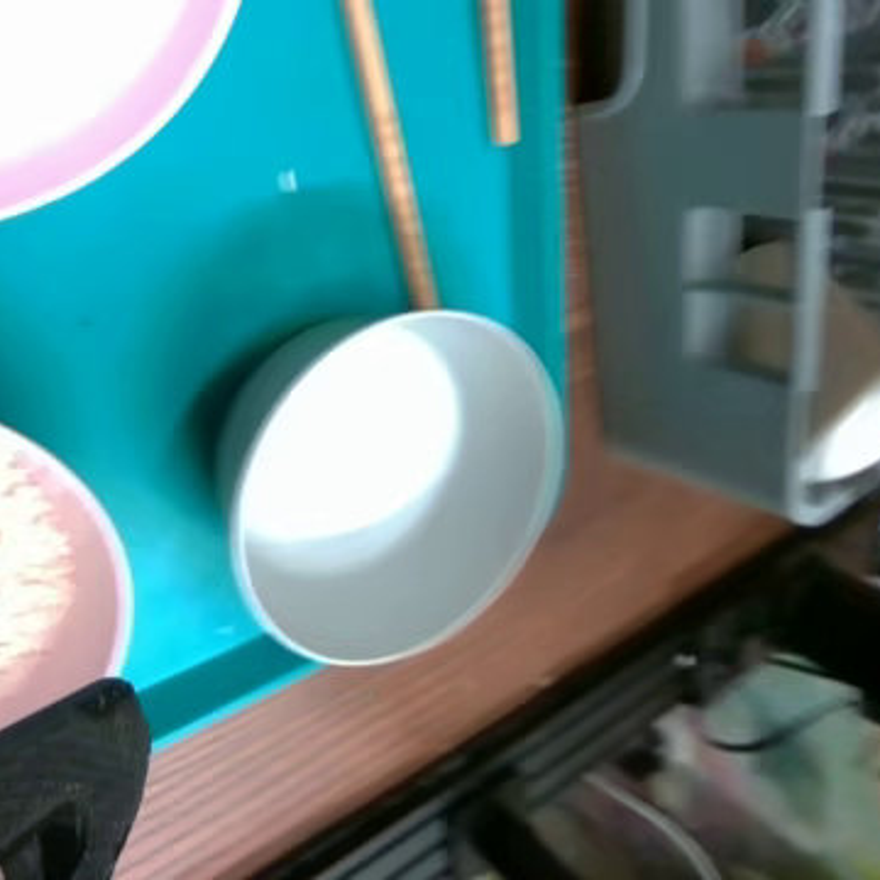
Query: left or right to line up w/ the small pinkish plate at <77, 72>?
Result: Left
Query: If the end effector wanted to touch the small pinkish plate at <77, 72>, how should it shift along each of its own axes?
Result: Left 110 mm, up 69 mm and forward 141 mm
